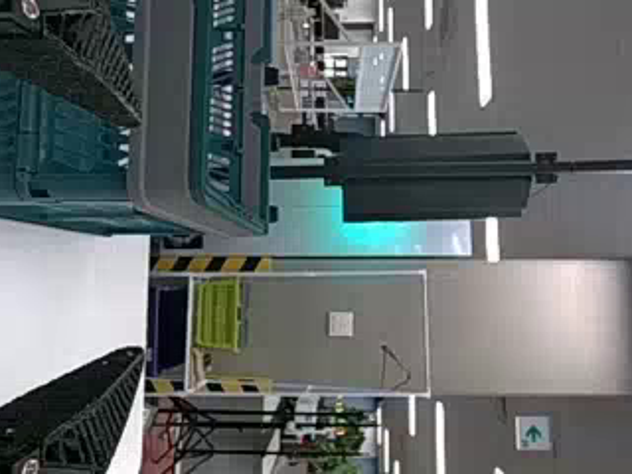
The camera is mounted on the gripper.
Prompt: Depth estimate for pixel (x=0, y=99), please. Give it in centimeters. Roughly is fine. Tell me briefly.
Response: The camera depth at pixel (x=0, y=99) is 36 cm.

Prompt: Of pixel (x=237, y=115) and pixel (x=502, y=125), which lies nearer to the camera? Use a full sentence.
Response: In this photo, of pixel (x=237, y=115) and pixel (x=502, y=125), the one closer to the camera is pixel (x=237, y=115).

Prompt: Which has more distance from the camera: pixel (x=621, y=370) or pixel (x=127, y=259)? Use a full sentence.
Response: Out of pixel (x=127, y=259) and pixel (x=621, y=370), the one further from the camera is pixel (x=621, y=370).

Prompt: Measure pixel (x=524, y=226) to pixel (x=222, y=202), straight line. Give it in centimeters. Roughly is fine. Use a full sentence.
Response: A string stretched from pixel (x=524, y=226) to pixel (x=222, y=202) would measure 351 cm.

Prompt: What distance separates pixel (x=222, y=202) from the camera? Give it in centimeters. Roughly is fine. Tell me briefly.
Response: The distance from the camera to pixel (x=222, y=202) is 37 cm.

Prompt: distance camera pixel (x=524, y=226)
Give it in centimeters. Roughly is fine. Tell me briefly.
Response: In camera coordinates, pixel (x=524, y=226) has a depth of 342 cm.

